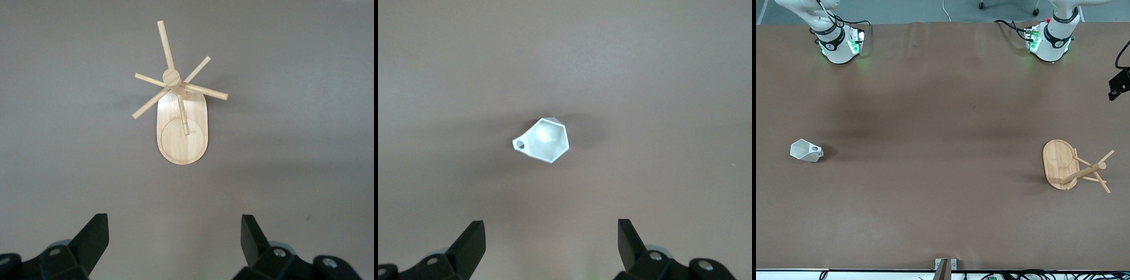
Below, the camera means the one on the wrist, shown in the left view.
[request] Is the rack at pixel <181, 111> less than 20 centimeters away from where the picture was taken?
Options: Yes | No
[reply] No
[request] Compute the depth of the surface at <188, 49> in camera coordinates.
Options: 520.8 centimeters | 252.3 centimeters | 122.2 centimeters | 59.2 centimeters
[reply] 59.2 centimeters
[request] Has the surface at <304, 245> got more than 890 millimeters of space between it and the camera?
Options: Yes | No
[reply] No
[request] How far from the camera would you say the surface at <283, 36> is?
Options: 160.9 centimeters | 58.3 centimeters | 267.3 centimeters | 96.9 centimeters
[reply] 58.3 centimeters
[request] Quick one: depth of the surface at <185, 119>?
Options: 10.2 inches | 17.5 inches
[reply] 17.5 inches
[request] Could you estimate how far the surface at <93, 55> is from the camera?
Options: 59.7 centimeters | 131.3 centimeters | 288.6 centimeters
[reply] 59.7 centimeters
